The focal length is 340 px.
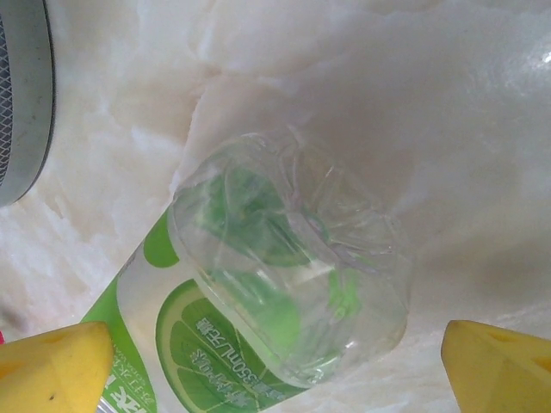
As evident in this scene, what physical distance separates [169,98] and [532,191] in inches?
4.67

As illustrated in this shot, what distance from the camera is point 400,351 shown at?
0.404 feet

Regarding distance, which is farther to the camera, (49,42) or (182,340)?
(49,42)

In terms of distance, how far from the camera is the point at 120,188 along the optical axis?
0.494 feet

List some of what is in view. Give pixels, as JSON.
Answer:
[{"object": "clear lime-label bottle", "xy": [284, 301]}]

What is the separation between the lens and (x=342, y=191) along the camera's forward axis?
11.0 centimetres

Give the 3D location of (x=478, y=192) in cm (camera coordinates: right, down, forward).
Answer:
(5.7, -0.5, 9.5)

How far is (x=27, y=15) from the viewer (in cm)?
12.3

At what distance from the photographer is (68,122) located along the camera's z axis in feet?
0.488

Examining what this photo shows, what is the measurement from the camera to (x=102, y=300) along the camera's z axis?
100mm

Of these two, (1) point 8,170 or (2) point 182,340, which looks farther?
(1) point 8,170

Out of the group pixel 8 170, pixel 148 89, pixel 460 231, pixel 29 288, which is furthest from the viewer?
pixel 29 288

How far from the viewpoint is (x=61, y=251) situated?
187mm

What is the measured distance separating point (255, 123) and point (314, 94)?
2.3cm

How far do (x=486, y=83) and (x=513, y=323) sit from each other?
0.239 feet

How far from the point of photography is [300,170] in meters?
0.111

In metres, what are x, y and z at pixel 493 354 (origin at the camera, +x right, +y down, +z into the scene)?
(0.048, 0.032, 0.074)

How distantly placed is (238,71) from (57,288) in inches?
7.00
